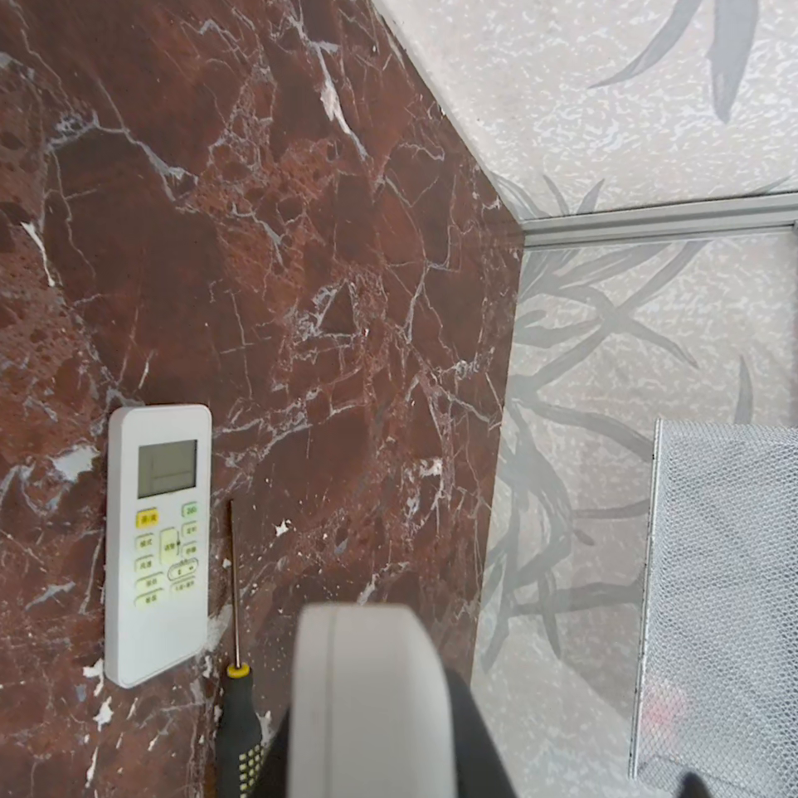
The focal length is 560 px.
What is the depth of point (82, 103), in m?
0.26
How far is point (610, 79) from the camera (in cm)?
54.9
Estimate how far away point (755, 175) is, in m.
0.65
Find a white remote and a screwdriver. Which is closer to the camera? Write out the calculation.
White remote: pixel (160, 440), depth ≈ 28.6 cm
Screwdriver: pixel (237, 744), depth ≈ 34.5 cm
Depths: 28.6 < 34.5
Answer: white remote
